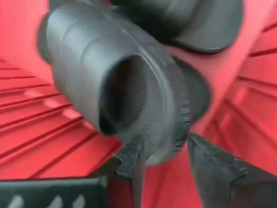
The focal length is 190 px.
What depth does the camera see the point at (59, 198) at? 37 mm
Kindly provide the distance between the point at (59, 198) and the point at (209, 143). 69 mm
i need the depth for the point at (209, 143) 86 mm
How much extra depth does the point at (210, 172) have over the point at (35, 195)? 37 mm
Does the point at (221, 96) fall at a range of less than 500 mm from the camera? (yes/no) Yes
